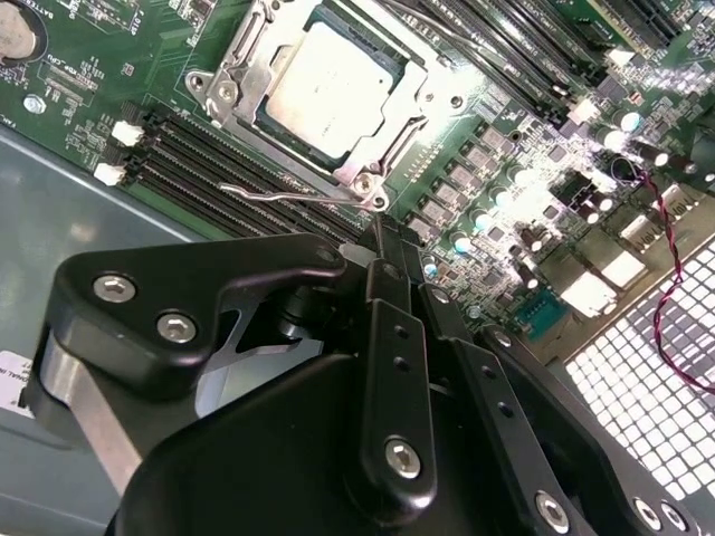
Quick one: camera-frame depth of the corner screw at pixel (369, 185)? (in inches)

7.9 in

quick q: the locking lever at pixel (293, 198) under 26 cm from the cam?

yes

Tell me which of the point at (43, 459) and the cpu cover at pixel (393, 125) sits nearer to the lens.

the point at (43, 459)

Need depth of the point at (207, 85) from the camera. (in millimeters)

182 mm

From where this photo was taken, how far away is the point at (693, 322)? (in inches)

6.9 in

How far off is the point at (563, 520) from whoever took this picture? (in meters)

0.065 m

